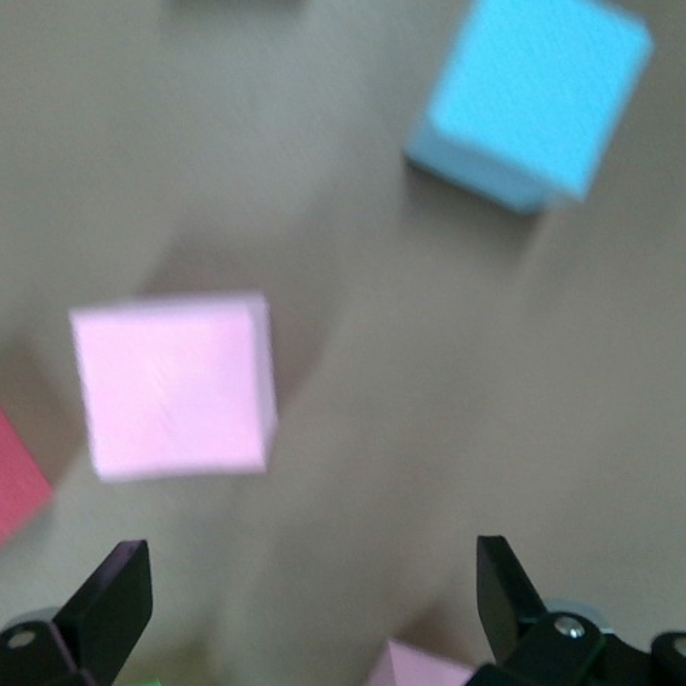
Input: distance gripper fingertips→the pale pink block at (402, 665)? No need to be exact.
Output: The fingertips are 16 cm from the pale pink block at (402, 665).
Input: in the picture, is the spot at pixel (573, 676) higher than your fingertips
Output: No.
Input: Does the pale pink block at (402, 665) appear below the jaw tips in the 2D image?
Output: Yes.
